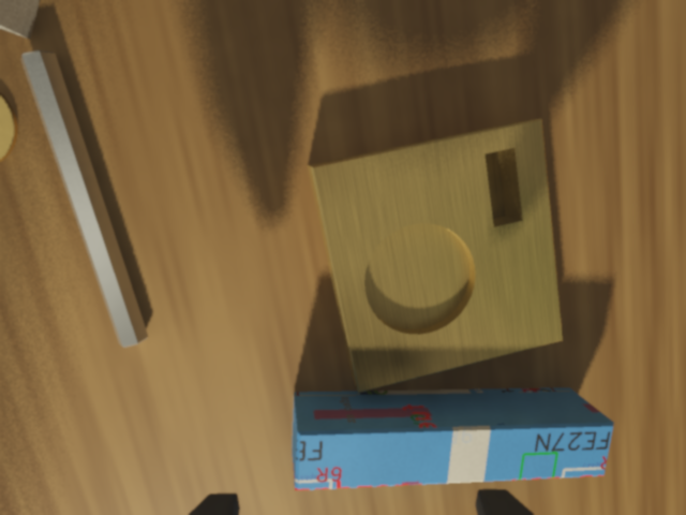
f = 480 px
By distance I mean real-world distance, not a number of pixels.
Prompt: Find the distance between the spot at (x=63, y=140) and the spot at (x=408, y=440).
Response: 11.6 cm

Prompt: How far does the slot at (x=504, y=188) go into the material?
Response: 1.0 cm

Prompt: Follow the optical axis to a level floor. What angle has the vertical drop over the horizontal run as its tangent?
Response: 75 degrees

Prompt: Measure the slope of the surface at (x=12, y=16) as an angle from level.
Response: 90 degrees

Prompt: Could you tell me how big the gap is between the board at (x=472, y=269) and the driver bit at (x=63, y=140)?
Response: 5.3 cm

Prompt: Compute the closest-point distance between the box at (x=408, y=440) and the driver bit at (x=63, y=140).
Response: 4.5 cm

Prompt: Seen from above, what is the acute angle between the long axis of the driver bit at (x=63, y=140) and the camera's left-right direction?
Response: 78 degrees

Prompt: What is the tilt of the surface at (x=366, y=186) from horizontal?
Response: 0 degrees

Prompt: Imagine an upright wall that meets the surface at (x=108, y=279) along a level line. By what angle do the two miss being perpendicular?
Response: 0 degrees

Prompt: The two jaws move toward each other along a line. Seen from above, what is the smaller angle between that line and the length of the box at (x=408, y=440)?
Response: 4 degrees

